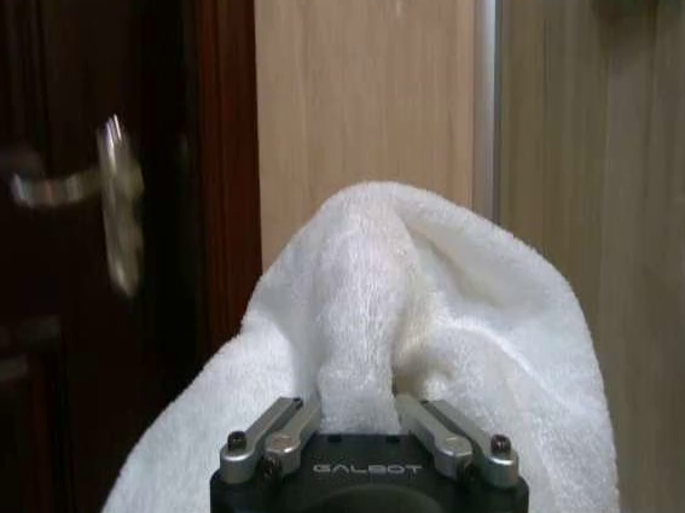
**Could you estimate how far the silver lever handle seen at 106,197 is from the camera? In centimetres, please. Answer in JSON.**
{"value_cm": 46.3}

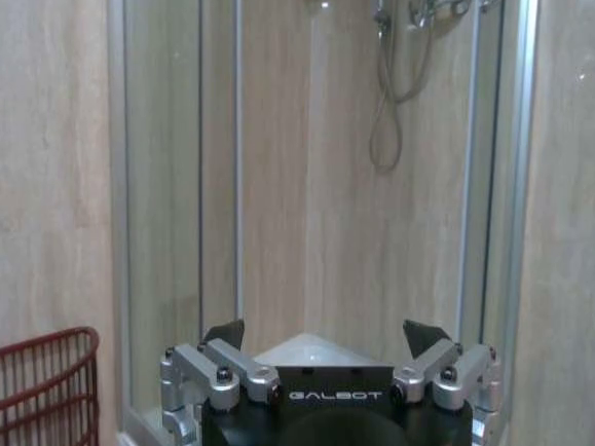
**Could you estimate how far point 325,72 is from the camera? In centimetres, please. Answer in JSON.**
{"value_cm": 146.5}

